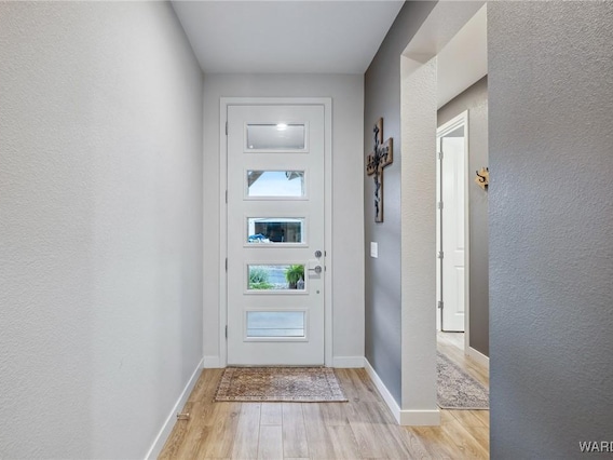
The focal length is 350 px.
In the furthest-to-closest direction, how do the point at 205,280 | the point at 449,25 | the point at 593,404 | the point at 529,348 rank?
the point at 205,280
the point at 449,25
the point at 529,348
the point at 593,404

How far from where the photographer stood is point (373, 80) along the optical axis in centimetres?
290

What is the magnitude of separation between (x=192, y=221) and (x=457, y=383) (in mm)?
2470

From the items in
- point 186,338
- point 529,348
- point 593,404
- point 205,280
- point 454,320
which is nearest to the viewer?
point 593,404

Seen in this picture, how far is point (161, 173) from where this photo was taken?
2004 millimetres

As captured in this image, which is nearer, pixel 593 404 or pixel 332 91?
pixel 593 404

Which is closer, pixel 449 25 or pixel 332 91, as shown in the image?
pixel 449 25

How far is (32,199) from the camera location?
3.05 ft

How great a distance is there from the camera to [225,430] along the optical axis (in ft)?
6.99

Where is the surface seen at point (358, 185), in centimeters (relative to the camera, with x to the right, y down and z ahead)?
(47, -41, 321)

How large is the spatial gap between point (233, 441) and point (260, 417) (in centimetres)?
29

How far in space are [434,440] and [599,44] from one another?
6.82 feet

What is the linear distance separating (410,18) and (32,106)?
2.03 meters

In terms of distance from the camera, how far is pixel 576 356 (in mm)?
961

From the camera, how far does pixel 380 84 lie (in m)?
2.72

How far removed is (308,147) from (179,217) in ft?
4.49

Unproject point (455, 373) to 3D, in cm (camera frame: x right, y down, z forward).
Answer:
(128, 123, 308)

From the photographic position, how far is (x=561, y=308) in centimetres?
101

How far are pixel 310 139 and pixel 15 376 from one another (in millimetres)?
2721

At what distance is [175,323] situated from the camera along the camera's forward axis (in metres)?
2.27

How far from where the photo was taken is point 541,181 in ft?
3.56

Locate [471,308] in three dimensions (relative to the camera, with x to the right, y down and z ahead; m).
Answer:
(1.59, 0.76, 3.47)

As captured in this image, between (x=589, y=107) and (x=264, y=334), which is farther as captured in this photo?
(x=264, y=334)
